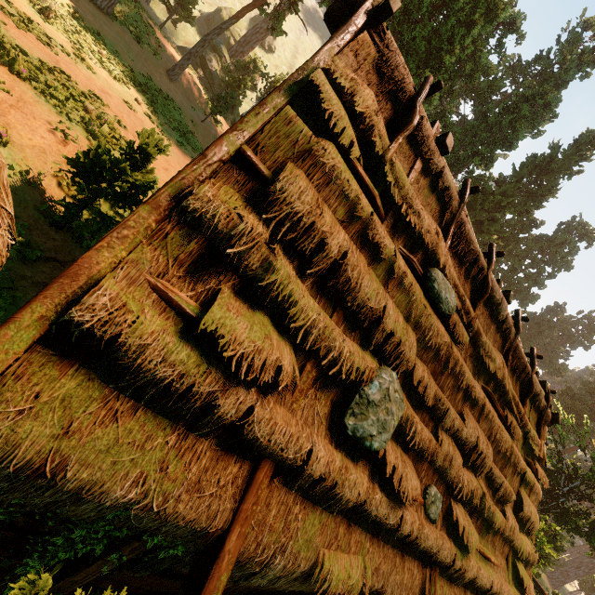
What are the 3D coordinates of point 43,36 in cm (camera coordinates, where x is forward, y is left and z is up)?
(1149, 982, 1007)

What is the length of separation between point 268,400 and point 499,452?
6599 mm

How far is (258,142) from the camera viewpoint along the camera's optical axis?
2953mm

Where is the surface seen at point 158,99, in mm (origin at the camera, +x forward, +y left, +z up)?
(20031, 9358, 13365)

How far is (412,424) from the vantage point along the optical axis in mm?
4211

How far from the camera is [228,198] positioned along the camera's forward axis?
265 cm

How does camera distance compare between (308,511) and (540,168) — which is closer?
(308,511)

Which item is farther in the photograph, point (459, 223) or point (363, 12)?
point (459, 223)

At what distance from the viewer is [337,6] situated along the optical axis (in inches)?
159

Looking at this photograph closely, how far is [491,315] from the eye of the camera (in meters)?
6.71

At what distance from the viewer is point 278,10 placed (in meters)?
24.1

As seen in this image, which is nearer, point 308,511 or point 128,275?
point 128,275

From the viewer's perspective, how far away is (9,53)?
819cm

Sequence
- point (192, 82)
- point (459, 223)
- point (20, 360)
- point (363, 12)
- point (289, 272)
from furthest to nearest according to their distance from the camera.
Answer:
point (192, 82) > point (459, 223) > point (363, 12) > point (289, 272) > point (20, 360)

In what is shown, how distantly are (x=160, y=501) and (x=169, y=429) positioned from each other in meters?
0.47

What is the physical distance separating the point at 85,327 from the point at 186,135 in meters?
24.1

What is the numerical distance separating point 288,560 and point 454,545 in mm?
3598

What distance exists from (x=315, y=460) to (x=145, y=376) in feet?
6.01

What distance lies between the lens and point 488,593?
572cm

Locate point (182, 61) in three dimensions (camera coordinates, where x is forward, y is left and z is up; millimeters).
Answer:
(22500, 8684, 17824)

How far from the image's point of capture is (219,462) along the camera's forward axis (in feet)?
7.97

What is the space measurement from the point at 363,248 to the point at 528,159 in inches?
1863

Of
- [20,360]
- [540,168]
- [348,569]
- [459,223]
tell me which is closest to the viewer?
[20,360]
